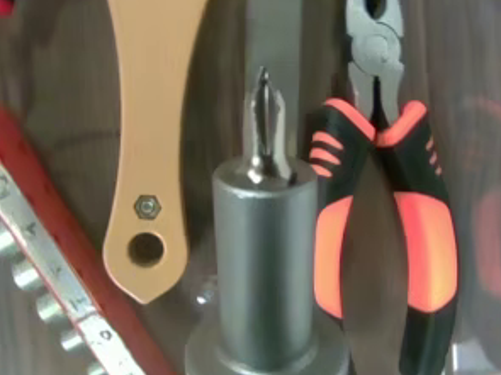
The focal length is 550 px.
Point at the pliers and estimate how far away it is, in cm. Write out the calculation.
Pixel: (345, 138)
Endpoints: (311, 150), (433, 146)
Span in the image = √((433 - 311)² + (150 - 146)²) = 122 px
True span ≈ 4.0 cm
Depth = focal length · true span / span in the image = 550 · 4.0 / 122 = 18.0 cm
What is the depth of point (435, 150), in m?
0.19
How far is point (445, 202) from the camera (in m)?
0.18
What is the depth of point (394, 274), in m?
0.20
